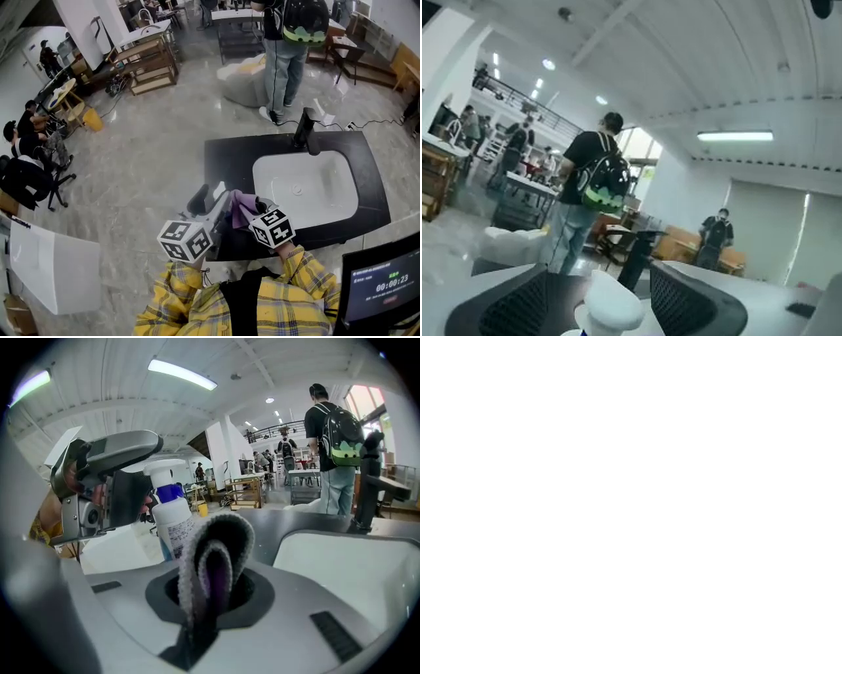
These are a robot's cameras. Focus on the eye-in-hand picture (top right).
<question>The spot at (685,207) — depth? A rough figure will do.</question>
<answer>approx. 448cm</answer>
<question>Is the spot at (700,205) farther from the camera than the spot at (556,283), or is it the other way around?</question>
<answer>the spot at (700,205)</answer>
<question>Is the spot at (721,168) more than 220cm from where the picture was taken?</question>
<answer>yes</answer>
